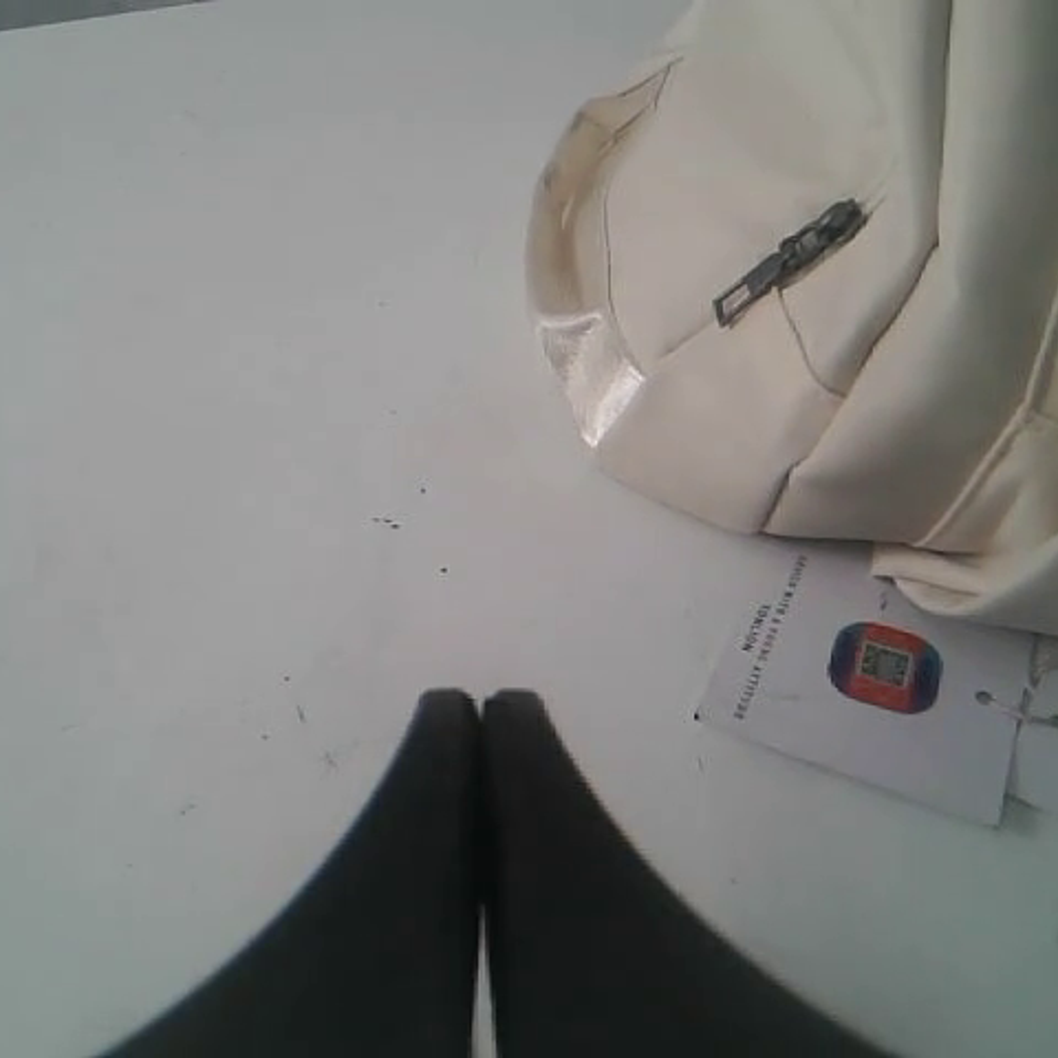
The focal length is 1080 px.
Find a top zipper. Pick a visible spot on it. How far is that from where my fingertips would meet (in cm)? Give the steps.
Where the fingertips would meet: at (481, 769), depth ≈ 12.0 cm
Top zipper: at (836, 225), depth ≈ 25.7 cm
Ahead = object depth − fingertip depth = 25.7 − 12.0 = 13.7 cm
Right of the fingertips ≈ 8.5 cm
Down from the fingertips ≈ -9.2 cm
Straight-line distance = √(ahead² + right² + down²) = √(13.7² + 8.5² + (-9.2)²) = 18.6 cm
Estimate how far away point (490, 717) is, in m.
0.110
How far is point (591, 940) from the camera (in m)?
0.071
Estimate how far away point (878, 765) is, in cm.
24.8
